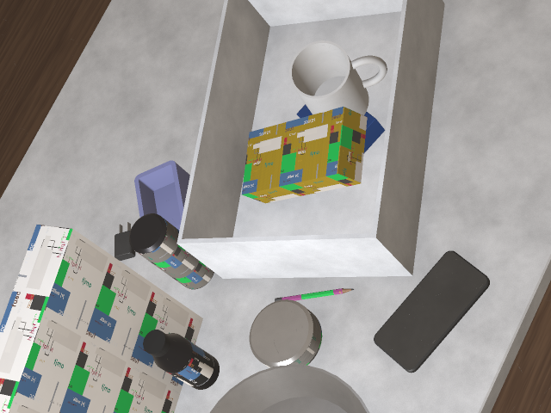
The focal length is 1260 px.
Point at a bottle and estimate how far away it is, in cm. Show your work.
Pixel: (182, 359)
Edges: (171, 373), (190, 342)
Apparent size = √((190 - 171)² + (373 - 342)²) = 36 px
Physical size ≈ 4.4 cm
Distance = focal length × physical size / apparent size = 1260 × 4.4 / 36 = 154.0 cm
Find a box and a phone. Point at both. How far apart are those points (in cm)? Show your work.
Box: pixel (305, 156), depth ≈ 153.2 cm
Phone: pixel (431, 311), depth ≈ 146.0 cm
Difference in the image plane ≈ 23.4 cm
Depth difference = 153.2 - 146.0 = 7.2 cm
Straight-line distance = √(difference in the image plane² + depth difference²) = √(23.4² + 7.2²) = 24.5 cm
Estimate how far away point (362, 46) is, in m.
1.667
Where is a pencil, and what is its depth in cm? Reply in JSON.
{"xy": [315, 294], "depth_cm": 153.9}
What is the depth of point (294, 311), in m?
1.508
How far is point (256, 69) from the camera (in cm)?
171.1
